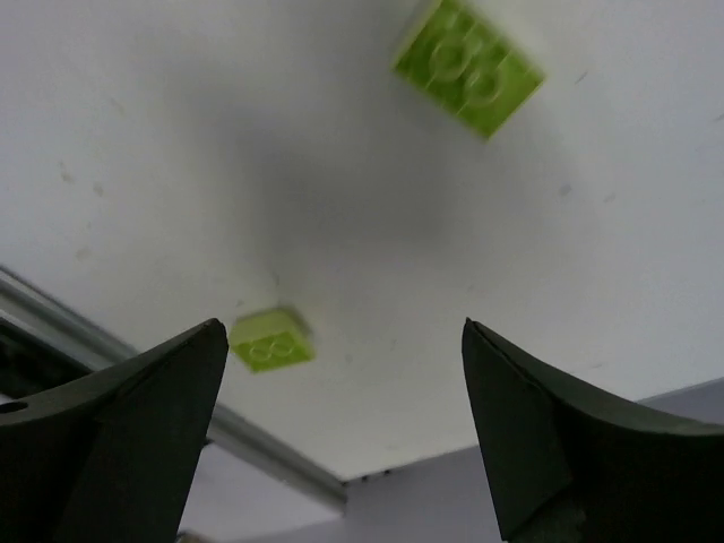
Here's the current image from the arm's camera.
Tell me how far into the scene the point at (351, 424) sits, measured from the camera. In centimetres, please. It's roughly 36.9 cm from the lens.
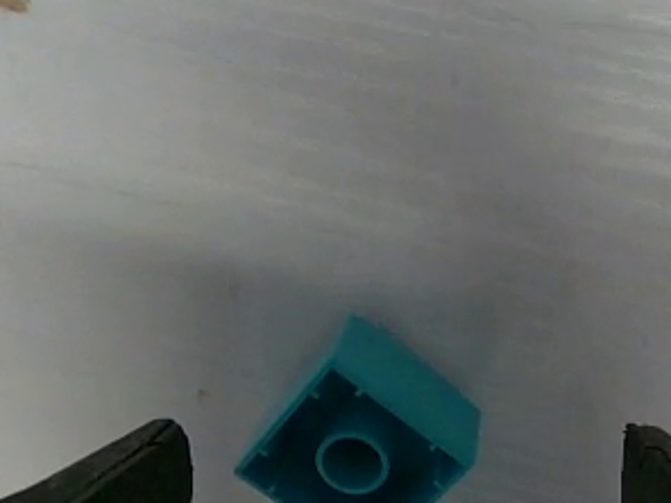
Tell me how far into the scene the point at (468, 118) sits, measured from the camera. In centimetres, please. It's roughly 15.3 cm from the lens.
